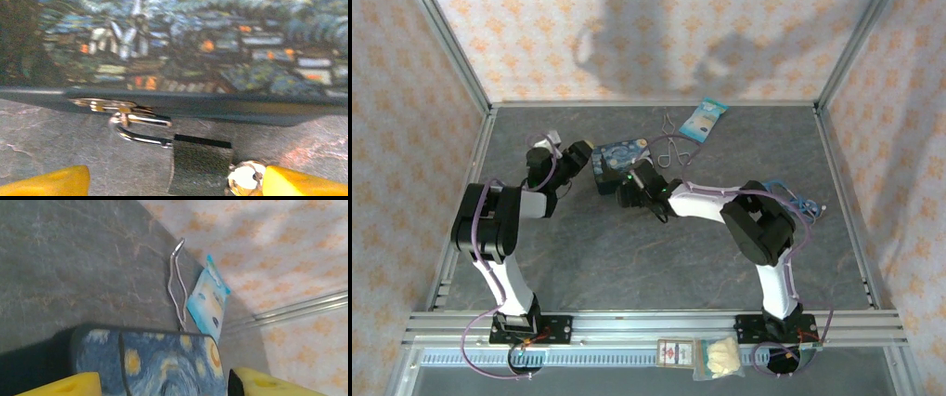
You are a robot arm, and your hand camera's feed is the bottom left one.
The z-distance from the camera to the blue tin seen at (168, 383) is 16.9 cm.
